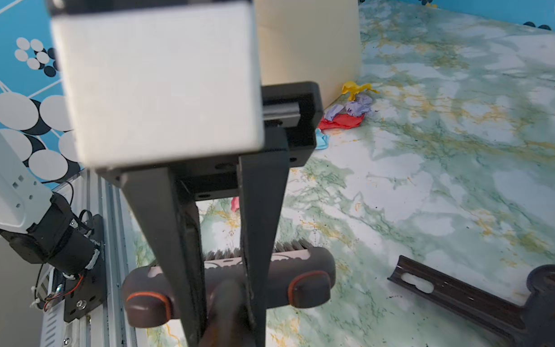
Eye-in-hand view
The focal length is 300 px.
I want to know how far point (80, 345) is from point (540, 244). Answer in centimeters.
56.1 centimetres
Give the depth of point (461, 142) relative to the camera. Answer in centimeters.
41.5 centimetres
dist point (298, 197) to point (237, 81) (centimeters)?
40.0 centimetres
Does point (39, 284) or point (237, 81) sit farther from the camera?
Point (39, 284)
